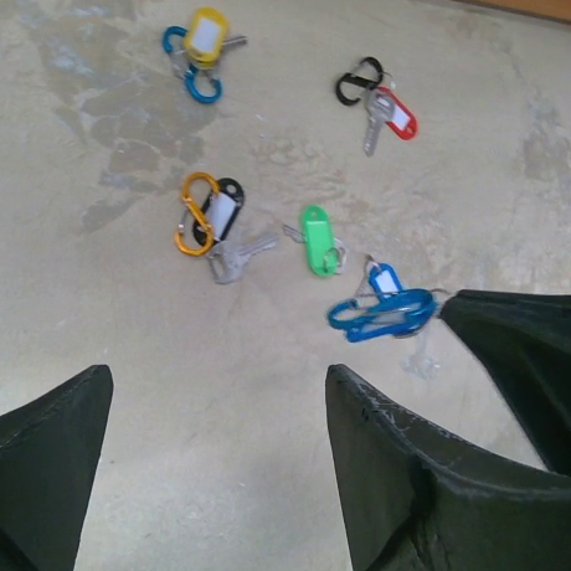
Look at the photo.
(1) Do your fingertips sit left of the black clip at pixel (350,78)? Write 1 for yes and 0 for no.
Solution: 1
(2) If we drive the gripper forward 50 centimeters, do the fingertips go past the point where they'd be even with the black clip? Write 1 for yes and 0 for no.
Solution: 1
